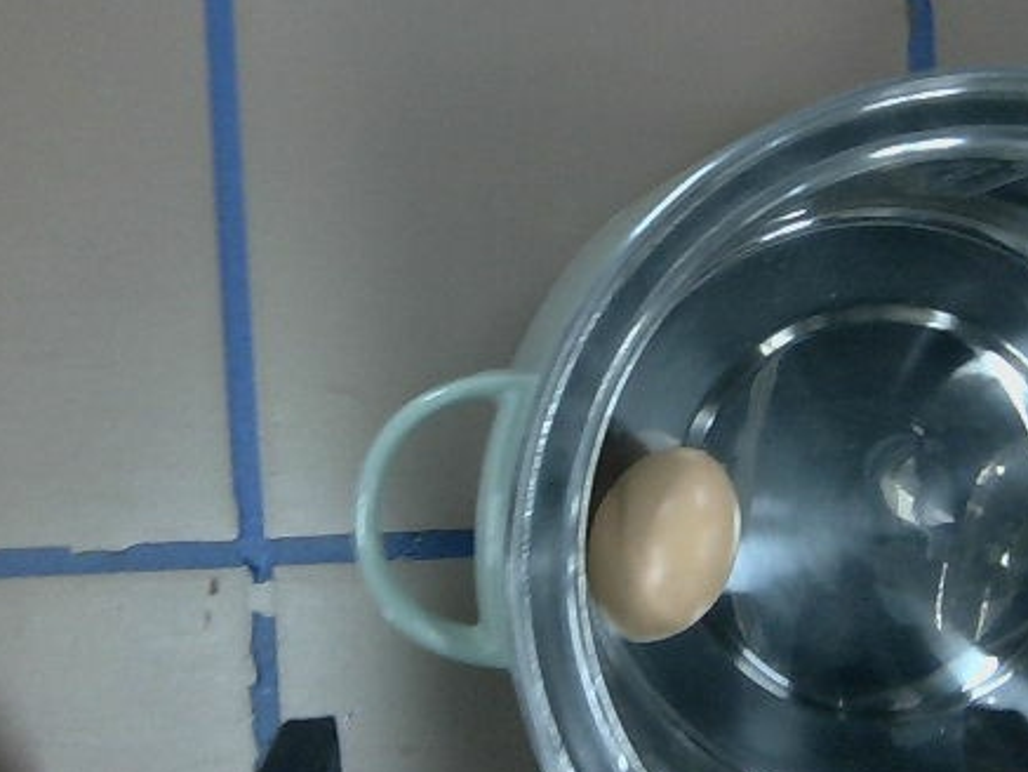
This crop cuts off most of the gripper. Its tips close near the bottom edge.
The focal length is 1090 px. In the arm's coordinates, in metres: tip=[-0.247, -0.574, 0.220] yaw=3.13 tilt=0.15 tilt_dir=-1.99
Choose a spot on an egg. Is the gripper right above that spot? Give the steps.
Egg: pixel (664, 530)
Spot straight below the gripper: (589, 610)
Error right in the picture ≈ 0.025 m
Error up in the picture ≈ 0.012 m
Picture right, in the arm's axes = (cos(yaw), sin(yaw)) = (cos(3.13), sin(3.13)) = (-1.000, 0.012)
Picture up, in the arm's axes = (-sin(yaw), cos(yaw)) = (-0.012, -1.000)
Move = error right * picture right + error up * picture up = 0.025 * (-1.000, 0.012) + 0.012 * (-0.012, -1.000) = (-0.025, -0.012) m
New position = tip + move = (-0.247, -0.574) + (-0.025, -0.012) = (-0.272, -0.586) m
Length of the move = sqrt((-0.025)^2 + (-0.012)^2) = 0.028 m
Lined up (within 0.02 m)? 0.028 >= 0.02, so no
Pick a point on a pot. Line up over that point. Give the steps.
Pot: pixel (972, 318)
Spot straight below the gripper: (589, 610)
Error right in the picture ≈ 0.132 m
Error up in the picture ≈ 0.074 m
Picture right, in the arm's axes = (cos(yaw), sin(yaw)) = (cos(3.13), sin(3.13)) = (-1.000, 0.012)
Picture up, in the arm's axes = (-sin(yaw), cos(yaw)) = (-0.012, -1.000)
Move = error right * picture right + error up * picture up = 0.132 * (-1.000, 0.012) + 0.074 * (-0.012, -1.000) = (-0.133, -0.072) m
New position = tip + move = (-0.247, -0.574) + (-0.133, -0.072) = (-0.380, -0.646) m
Length of the move = sqrt((-0.133)^2 + (-0.072)^2) = 0.151 m
Lined up to begin with (within 0.02 m)? 0.151 >= 0.02, so no
